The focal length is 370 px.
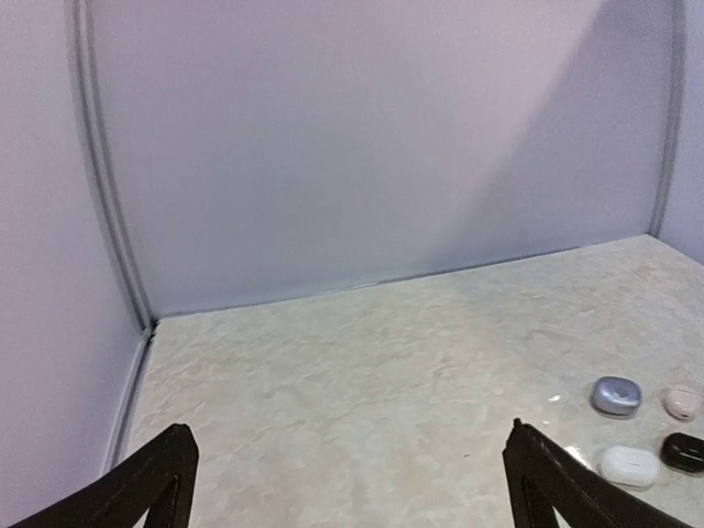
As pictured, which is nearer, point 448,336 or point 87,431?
point 87,431

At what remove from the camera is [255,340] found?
50.0cm

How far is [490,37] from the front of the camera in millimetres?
501

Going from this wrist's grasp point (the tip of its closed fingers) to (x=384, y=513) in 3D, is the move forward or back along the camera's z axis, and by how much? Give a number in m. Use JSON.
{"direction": "forward", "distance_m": 0.179}

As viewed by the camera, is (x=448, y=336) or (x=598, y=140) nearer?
(x=448, y=336)

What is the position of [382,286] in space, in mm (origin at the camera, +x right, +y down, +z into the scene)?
(55, 46, 613)

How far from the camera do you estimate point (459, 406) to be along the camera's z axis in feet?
1.23

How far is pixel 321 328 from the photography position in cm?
52.0

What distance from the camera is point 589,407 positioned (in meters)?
0.34

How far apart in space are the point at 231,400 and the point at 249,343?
0.352 feet

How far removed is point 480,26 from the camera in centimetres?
49.0

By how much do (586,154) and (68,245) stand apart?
89.1 cm

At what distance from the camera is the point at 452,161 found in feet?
1.90

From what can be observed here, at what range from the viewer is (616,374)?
378mm

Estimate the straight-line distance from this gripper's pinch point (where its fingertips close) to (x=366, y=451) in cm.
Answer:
27.8

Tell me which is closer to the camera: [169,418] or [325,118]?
[169,418]

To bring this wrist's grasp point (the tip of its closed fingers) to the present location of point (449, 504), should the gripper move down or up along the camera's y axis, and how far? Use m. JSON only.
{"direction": "down", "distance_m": 0.164}

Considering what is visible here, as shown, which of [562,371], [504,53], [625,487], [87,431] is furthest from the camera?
[504,53]

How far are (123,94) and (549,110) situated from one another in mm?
695

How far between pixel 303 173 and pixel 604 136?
0.62 meters

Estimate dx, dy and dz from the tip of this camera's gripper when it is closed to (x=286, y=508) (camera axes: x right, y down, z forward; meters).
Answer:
(-0.056, 0.169, 0.186)

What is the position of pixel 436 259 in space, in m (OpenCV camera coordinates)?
(0.154, 0.001, 0.651)

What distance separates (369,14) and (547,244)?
21.89 inches

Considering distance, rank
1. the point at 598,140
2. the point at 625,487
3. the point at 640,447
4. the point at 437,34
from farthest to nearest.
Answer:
the point at 598,140 > the point at 437,34 > the point at 640,447 > the point at 625,487

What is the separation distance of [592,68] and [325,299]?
67.0cm

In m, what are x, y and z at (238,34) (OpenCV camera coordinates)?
(-0.150, -0.302, 0.429)

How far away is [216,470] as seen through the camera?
1.028 ft
